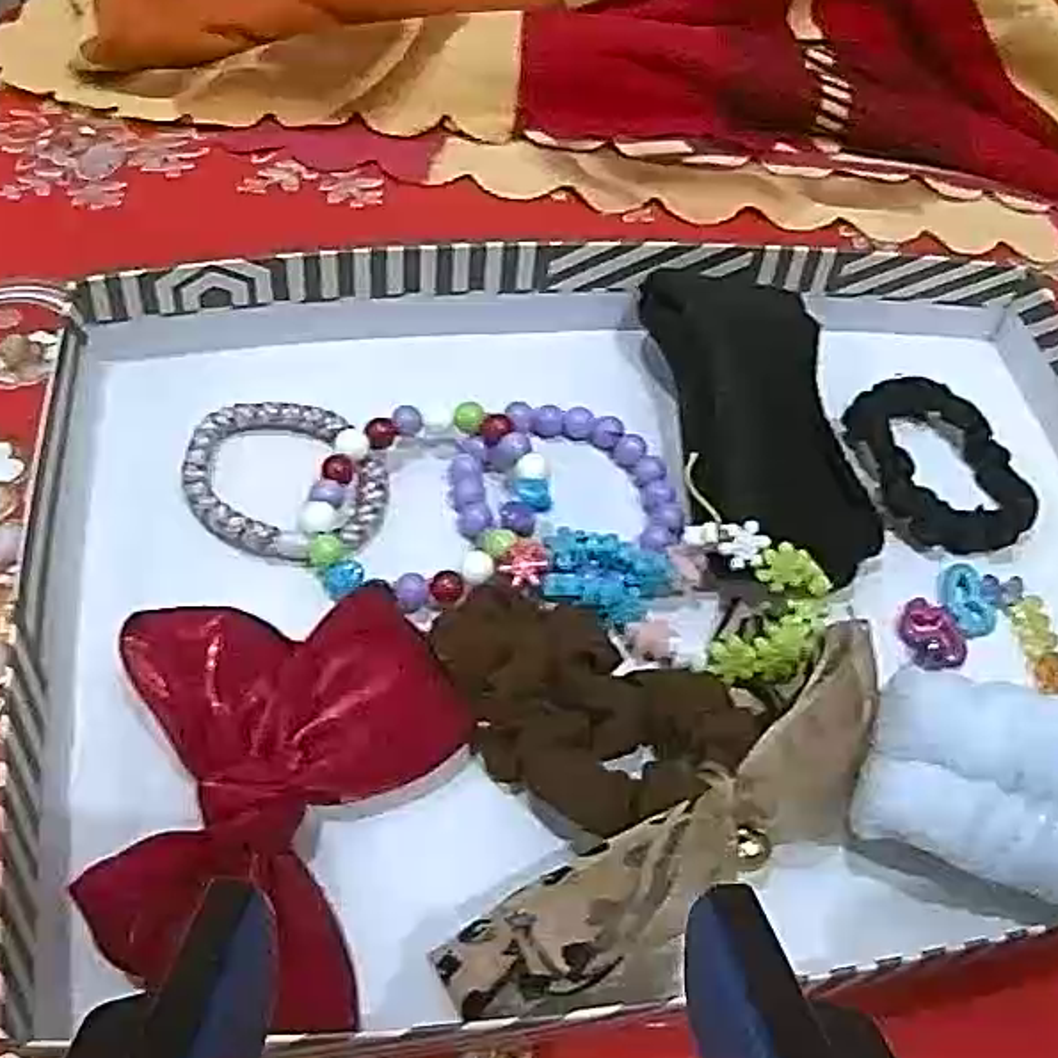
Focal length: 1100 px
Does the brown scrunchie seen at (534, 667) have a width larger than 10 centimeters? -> nope
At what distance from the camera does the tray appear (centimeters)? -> 33.6 centimeters
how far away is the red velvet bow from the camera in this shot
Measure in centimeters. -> 24.5 centimeters
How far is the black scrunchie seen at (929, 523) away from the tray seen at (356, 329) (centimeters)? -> 18.6 centimeters
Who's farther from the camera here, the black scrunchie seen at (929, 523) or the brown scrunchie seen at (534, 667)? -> the black scrunchie
